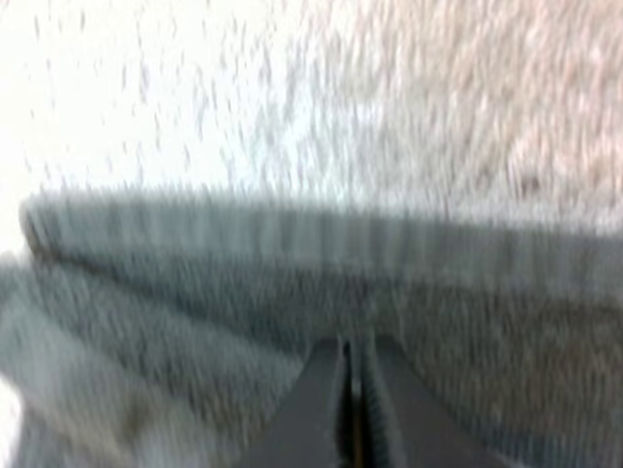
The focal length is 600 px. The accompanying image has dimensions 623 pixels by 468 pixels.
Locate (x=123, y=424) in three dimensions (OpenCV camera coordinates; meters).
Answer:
(-0.047, 0.048, 0.152)

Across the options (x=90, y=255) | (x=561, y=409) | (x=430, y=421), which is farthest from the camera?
(x=90, y=255)

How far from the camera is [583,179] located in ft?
0.38

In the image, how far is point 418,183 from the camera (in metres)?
0.12

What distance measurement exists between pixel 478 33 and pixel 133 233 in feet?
0.29

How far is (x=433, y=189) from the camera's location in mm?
123

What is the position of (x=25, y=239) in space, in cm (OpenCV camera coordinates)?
(-7.2, 0.1, 15.5)

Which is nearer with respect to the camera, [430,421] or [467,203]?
[430,421]

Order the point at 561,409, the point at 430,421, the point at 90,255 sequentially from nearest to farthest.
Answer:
the point at 430,421 < the point at 561,409 < the point at 90,255

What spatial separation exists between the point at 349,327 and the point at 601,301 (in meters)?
0.05

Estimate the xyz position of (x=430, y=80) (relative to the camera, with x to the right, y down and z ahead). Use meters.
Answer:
(0.024, -0.031, 0.123)

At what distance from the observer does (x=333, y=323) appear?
136mm

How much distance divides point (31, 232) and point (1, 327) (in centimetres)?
2.7

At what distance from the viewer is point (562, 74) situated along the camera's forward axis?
0.380 feet

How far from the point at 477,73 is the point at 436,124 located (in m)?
0.01

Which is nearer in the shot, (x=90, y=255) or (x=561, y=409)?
(x=561, y=409)

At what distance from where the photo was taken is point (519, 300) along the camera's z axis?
0.396 ft

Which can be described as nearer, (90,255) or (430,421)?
(430,421)

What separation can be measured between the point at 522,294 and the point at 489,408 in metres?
0.03

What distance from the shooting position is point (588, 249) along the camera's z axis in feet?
0.38

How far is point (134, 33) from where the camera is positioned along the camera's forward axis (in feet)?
0.47

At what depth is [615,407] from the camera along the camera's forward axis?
11.6 centimetres
